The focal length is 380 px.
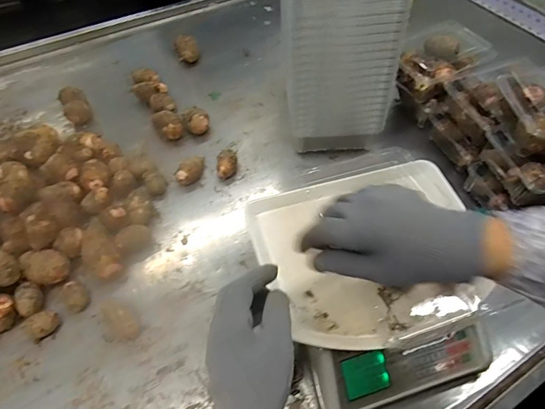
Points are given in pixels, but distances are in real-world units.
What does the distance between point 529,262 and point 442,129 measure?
19.77 inches

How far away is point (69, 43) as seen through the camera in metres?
0.964

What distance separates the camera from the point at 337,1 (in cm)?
53.7

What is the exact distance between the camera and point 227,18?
41.05 inches

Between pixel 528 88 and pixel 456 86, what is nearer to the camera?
pixel 528 88

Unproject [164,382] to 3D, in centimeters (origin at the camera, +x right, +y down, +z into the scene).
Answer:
(-14.7, 24.3, 51.3)

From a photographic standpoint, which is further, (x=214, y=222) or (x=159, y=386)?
(x=214, y=222)

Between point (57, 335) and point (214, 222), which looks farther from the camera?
point (214, 222)

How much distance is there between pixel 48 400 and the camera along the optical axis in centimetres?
50.2

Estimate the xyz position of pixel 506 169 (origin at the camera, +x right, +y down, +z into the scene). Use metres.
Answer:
(0.377, -0.057, 0.606)

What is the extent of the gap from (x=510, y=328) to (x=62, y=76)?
1015 mm

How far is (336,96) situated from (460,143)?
0.258 m

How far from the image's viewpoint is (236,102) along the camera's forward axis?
0.838 meters

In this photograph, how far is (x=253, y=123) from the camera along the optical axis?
0.798 metres

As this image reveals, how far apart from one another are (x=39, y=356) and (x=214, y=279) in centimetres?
26.4

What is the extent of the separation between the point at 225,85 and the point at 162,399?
656mm

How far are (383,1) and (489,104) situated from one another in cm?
25.3

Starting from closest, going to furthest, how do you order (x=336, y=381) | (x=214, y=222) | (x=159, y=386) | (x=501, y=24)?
(x=336, y=381) → (x=159, y=386) → (x=214, y=222) → (x=501, y=24)

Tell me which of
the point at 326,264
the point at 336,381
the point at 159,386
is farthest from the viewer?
the point at 159,386

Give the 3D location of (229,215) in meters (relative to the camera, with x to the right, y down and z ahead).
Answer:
(-0.076, 0.019, 0.668)

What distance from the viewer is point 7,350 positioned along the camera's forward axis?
0.537 meters

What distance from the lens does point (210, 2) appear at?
1.077 m

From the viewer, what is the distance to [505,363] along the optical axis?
1.753 ft
